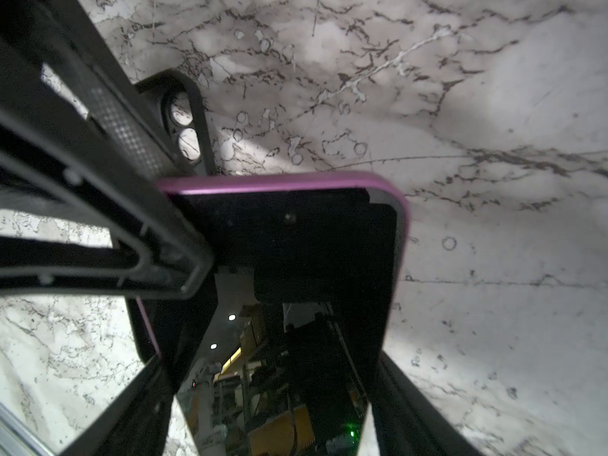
Estimate the true distance between pixel (520, 195) and pixel (330, 95). Answer: roughly 85 millimetres
Checking: how far is pixel (563, 182) from my camera right now? Answer: roughly 108 millimetres
Distance of pixel (520, 195) from the lens? Answer: roughly 111 millimetres
Kindly provide the distance between pixel (402, 105) and pixel (377, 162). Answer: roughly 23 millimetres
